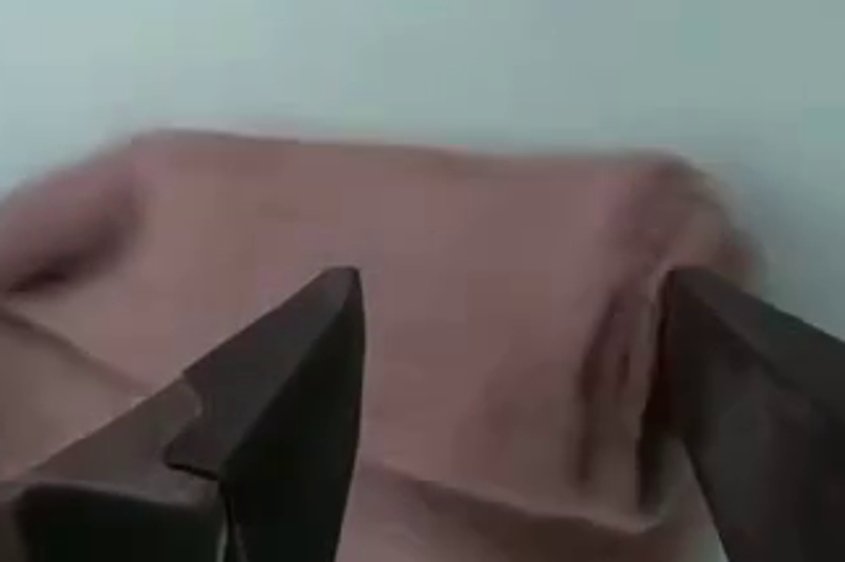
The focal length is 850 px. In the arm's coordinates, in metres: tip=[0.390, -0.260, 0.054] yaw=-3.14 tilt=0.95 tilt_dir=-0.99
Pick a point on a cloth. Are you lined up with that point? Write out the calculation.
Cloth: at (153, 245)
Where the gripper would land if lowered straight down: (612, 345)
Offset right in the image: about -0.104 m
Offset up in the image: about 0.033 m
Image right, in the arm's axes = (cos(yaw), sin(yaw)) = (cos(-3.14), sin(-3.14)) = (-1.000, -0.002)
Image up, in the arm's axes = (-sin(yaw), cos(yaw)) = (0.002, -1.000)
Move = offset right * image right + offset up * image up = -0.104 * (-1.000, -0.002) + 0.033 * (0.002, -1.000) = (0.104, -0.033) m
Goal = tip + move = (0.390, -0.260) + (0.104, -0.033) = (0.494, -0.293) m
Length of the move = sqrt(0.104^2 + (-0.033)^2) = 0.109 m
Lined up (within 0.02 m)? 0.109 >= 0.02, so no
